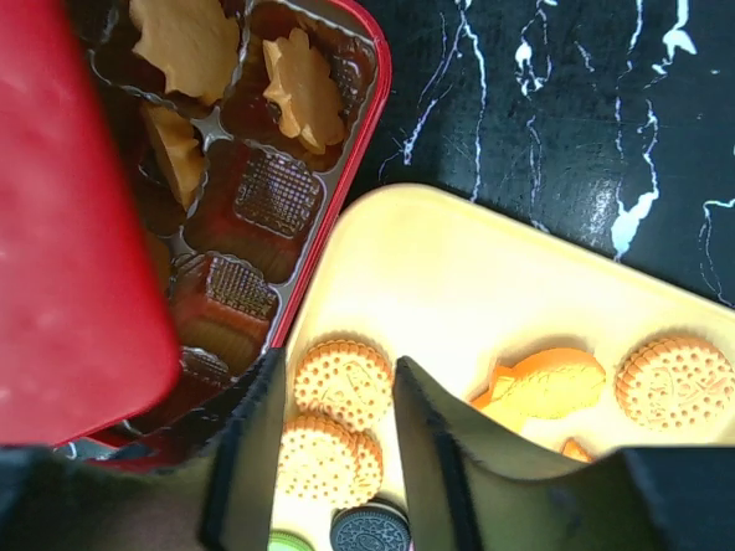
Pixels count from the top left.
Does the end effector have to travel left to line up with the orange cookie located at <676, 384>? no
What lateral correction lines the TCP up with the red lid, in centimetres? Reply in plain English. About 8.3 cm to the left.
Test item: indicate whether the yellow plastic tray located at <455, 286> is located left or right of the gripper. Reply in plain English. That's right.
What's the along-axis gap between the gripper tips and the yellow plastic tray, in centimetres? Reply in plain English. 6.5 cm forward.
